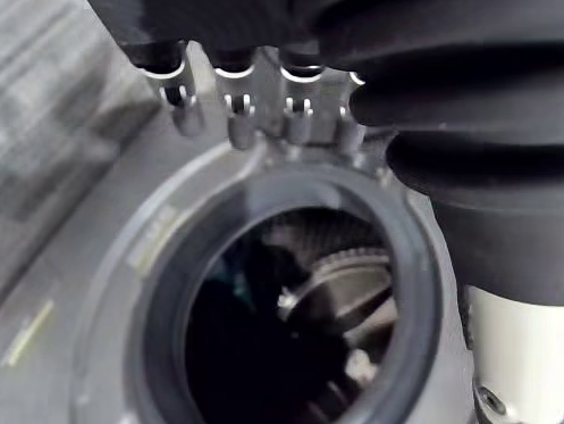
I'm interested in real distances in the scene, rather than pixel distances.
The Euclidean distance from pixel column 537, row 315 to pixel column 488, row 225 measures 2.1 cm.
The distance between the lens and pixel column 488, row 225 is 6.3 cm.
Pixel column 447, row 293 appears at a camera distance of 27.6 cm.
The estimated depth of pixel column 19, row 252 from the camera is 57.3 cm.
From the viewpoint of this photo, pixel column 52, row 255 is 56.9 cm away.
